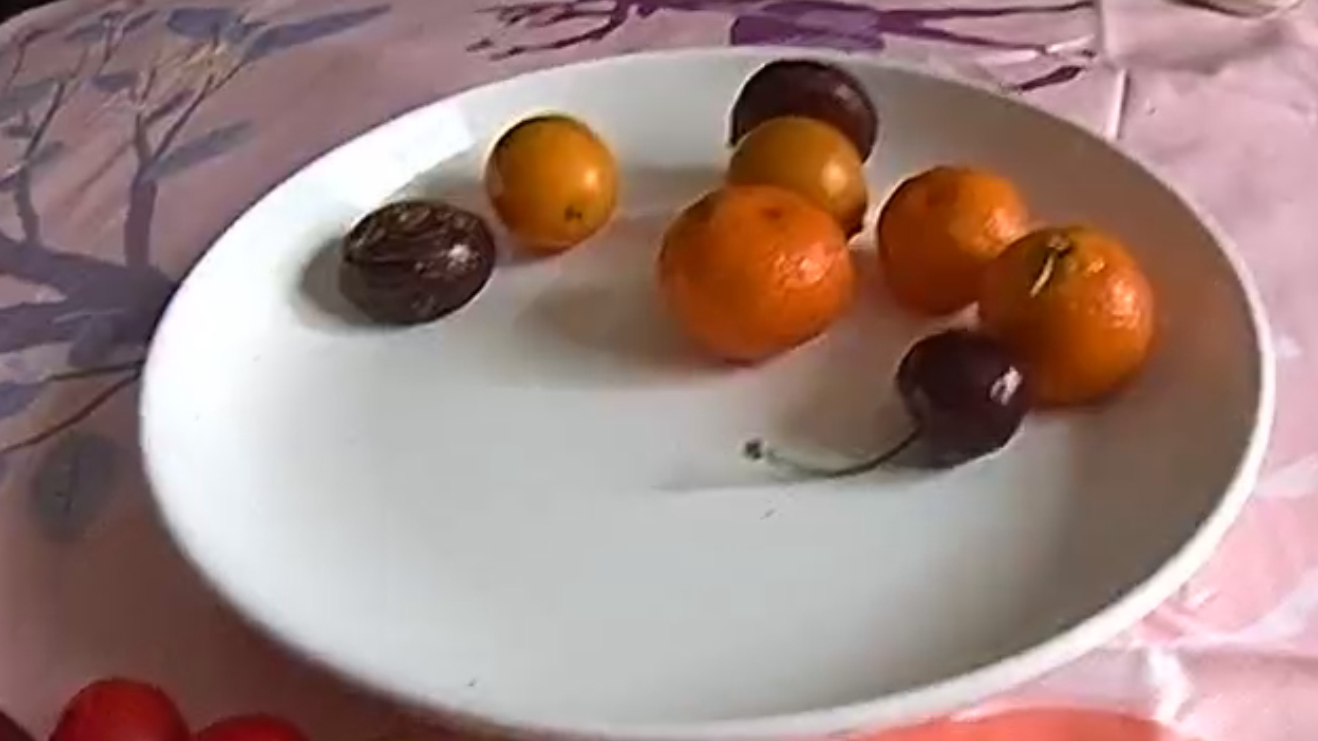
would the orange @ (750,256) be more than 2.7cm across
Yes

What's the distance to the white plate from the camera position? Tell me briefly.
Seen from the camera, the white plate lies at a depth of 27.9cm.

Give me the direct distance from the orange @ (750,256) to the white plate @ (503,514). Tell me briefly.
The segment joining the orange @ (750,256) and the white plate @ (503,514) has a length of 8.0cm.

